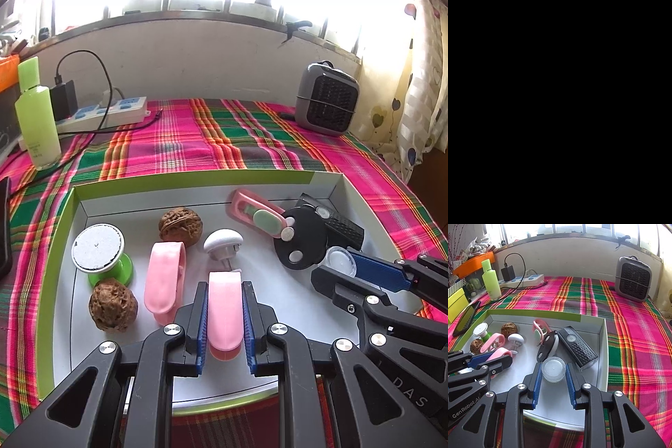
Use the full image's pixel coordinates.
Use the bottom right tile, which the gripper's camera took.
The distance between the lens and point (577, 420) is 0.090 meters.
The depth of point (574, 375) is 0.093 meters.
Relative to the camera, point (529, 268) sits at a depth of 0.471 meters.
From the viewpoint of this photo, point (535, 326) is 0.160 meters away.
In terms of distance to the camera, between point (520, 399) and point (544, 405) the larger belongs to point (544, 405).
The distance between the camera and point (595, 377) comes out to 0.123 meters.
